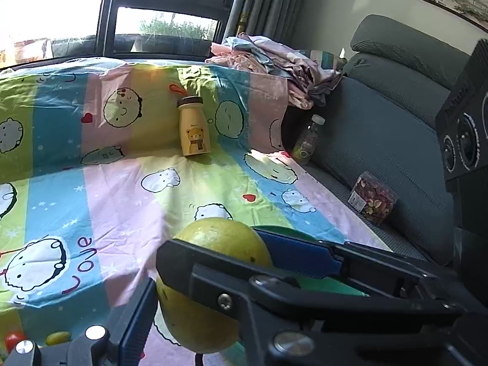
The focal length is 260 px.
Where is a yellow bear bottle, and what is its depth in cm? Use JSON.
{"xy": [192, 130], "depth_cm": 55.2}
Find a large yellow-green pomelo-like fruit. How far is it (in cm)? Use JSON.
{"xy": [217, 238], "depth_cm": 10.6}
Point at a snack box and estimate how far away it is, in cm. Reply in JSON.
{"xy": [371, 198], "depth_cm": 59.1}
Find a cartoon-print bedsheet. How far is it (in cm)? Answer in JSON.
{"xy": [117, 205], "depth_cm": 40.6}
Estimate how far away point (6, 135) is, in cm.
38.8
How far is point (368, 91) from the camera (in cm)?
70.1
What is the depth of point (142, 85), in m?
0.52
